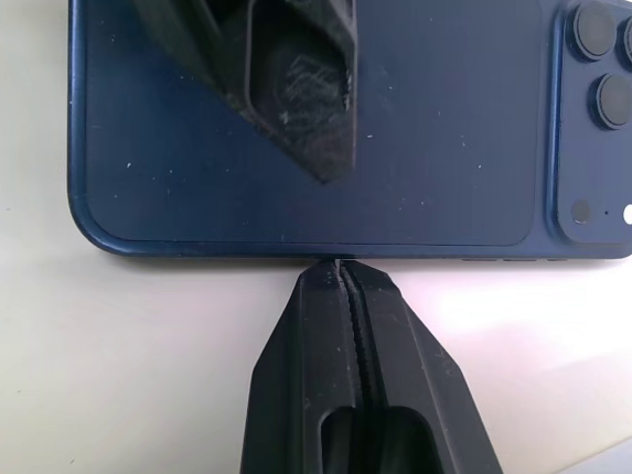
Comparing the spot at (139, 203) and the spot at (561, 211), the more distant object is the spot at (561, 211).
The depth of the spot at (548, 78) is 0.128 m.
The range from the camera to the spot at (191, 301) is 0.096 m.
